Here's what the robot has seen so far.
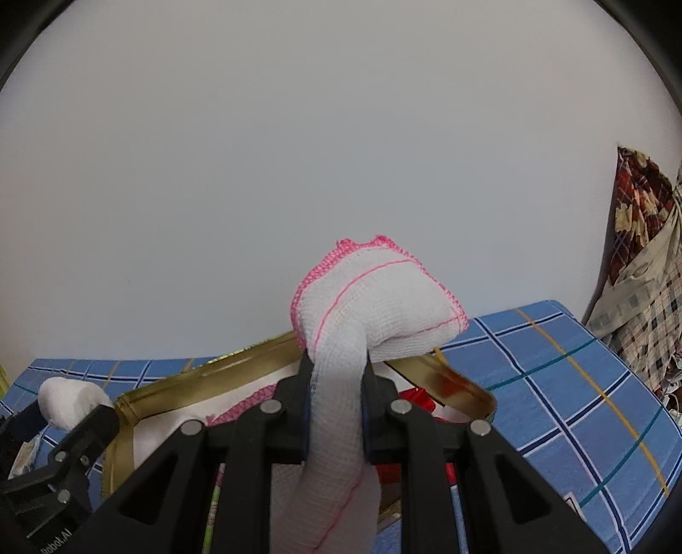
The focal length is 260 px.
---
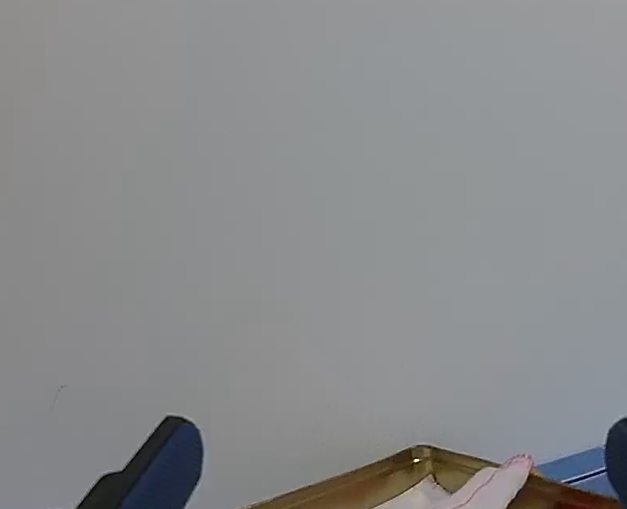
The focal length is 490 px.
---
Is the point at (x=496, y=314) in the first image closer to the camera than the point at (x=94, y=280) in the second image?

Yep.

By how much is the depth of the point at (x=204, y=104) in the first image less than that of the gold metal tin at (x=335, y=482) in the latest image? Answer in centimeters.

13.6 cm.

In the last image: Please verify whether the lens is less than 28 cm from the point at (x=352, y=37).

Nope.

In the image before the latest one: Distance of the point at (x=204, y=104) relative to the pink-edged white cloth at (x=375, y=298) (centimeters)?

27.3 cm.

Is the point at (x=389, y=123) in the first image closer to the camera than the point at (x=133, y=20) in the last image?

Yep.

